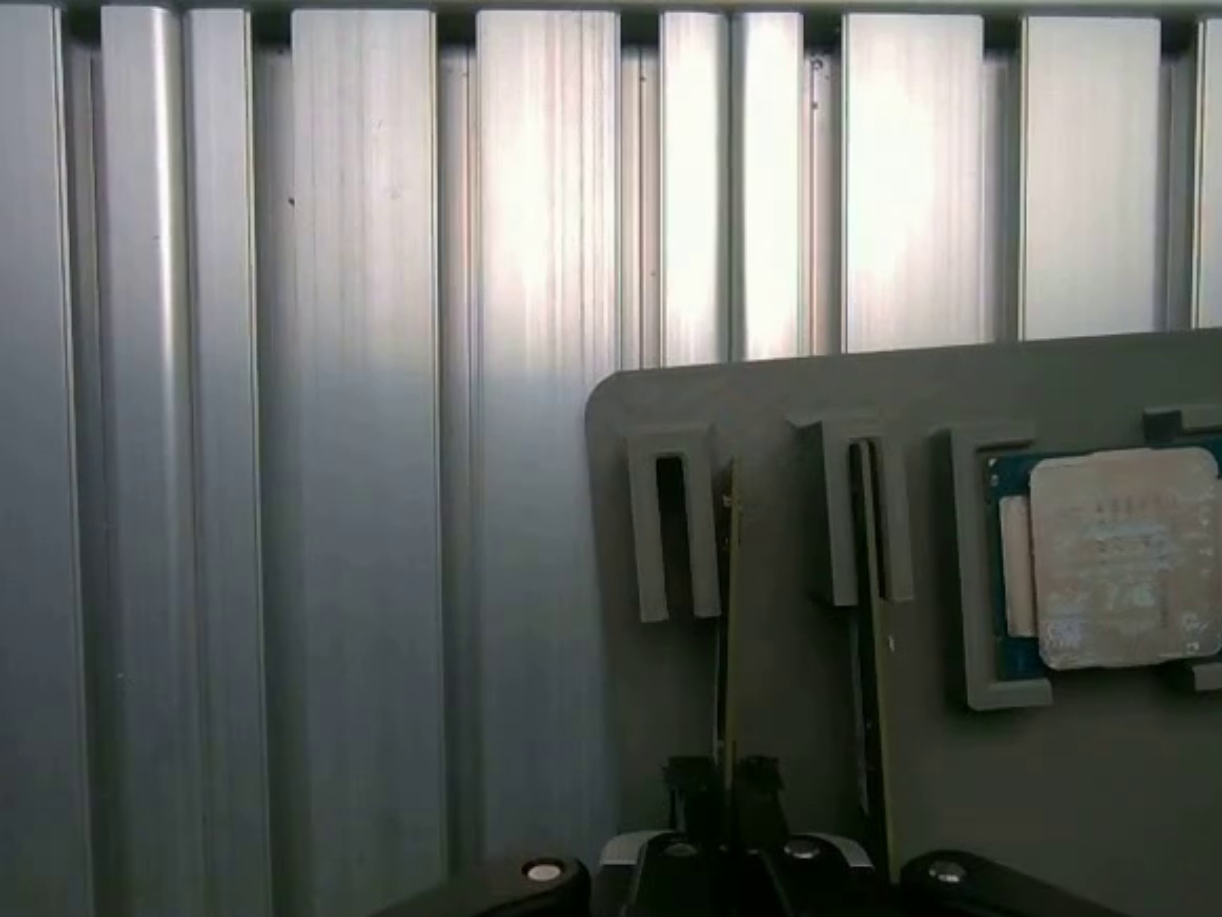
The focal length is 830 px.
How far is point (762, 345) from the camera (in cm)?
18.0
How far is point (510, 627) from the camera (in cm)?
18.1
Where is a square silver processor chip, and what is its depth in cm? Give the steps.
Pixel: (1132, 520)
Endpoints: (1129, 451), (1141, 666)
Size in the image = sqrt((1141 - 1129)^2 + (666 - 451)^2) = 215 px
Actual size: about 4.3 cm
Distance = focal length * actual size / size in the image = 830 * 4.3 / 215 = 16.6 cm
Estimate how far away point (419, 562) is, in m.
0.181
